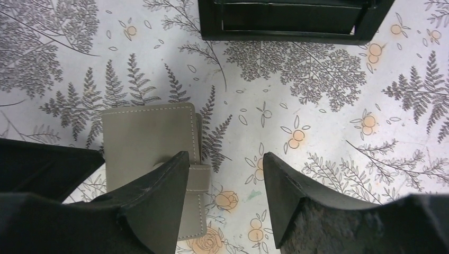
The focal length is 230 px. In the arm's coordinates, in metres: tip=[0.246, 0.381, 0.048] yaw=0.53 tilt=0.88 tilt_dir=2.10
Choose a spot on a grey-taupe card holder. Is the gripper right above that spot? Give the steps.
Grey-taupe card holder: pixel (149, 132)
Going straight down, the gripper lands at: (226, 151)
Error right in the image ≈ -0.055 m
Error up in the image ≈ 0.016 m
Image right, in the arm's axes = (cos(yaw), sin(yaw)) = (cos(0.53), sin(0.53)) = (0.863, 0.506)
Image up, in the arm's axes = (-sin(yaw), cos(yaw)) = (-0.506, 0.863)
Move = error right * image right + error up * image up = -0.055 * (0.863, 0.506) + 0.016 * (-0.506, 0.863) = (-0.056, -0.014) m
New position = tip + move = (0.246, 0.381) + (-0.056, -0.014) = (0.190, 0.367) m
Length of the move = sqrt((-0.056)^2 + (-0.014)^2) = 0.058 m
Lined up (within 0.02 m)? 0.058 >= 0.02, so no
